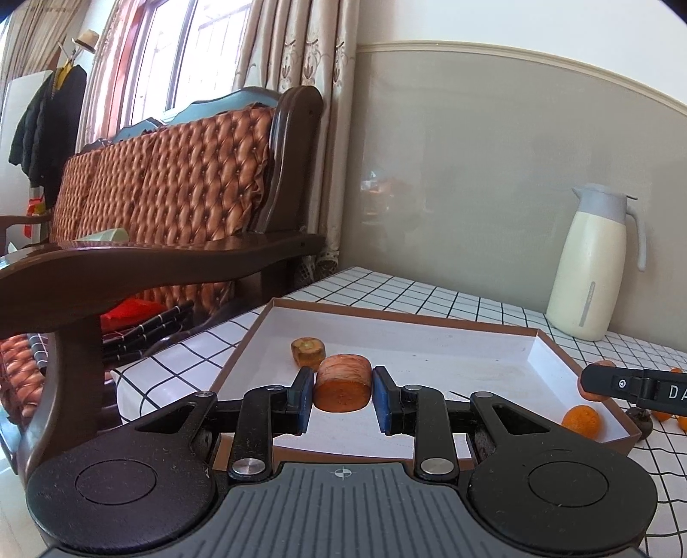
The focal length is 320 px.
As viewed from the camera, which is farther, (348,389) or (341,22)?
(341,22)

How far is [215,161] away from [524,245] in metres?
0.677

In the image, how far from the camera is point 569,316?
17.65 inches

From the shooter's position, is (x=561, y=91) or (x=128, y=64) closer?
(x=561, y=91)

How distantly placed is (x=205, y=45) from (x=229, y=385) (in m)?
1.447

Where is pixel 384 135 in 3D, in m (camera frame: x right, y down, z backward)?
(0.090, -0.357, -0.647)

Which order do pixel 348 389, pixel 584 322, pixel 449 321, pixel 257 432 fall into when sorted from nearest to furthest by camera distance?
1. pixel 257 432
2. pixel 348 389
3. pixel 449 321
4. pixel 584 322

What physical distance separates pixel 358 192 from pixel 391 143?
13.6 cm

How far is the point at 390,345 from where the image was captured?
35.1cm

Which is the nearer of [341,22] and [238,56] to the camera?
[341,22]

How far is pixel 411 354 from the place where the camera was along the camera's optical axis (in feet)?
1.141

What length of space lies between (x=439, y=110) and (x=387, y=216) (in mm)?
269

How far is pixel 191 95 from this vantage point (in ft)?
3.386

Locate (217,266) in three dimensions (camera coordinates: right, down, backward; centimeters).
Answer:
(-17.5, -4.2, -42.2)

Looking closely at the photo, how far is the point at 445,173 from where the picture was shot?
24.10 inches

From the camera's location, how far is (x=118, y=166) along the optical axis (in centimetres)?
83.4

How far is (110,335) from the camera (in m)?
0.465

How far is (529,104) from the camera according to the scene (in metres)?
0.489

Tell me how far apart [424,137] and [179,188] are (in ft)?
1.885

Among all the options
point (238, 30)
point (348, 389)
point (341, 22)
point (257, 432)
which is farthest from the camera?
point (238, 30)

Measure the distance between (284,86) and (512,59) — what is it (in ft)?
1.720

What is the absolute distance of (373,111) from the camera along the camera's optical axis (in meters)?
0.640

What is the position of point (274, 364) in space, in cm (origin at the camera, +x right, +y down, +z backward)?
(-6.7, 6.5, -30.0)
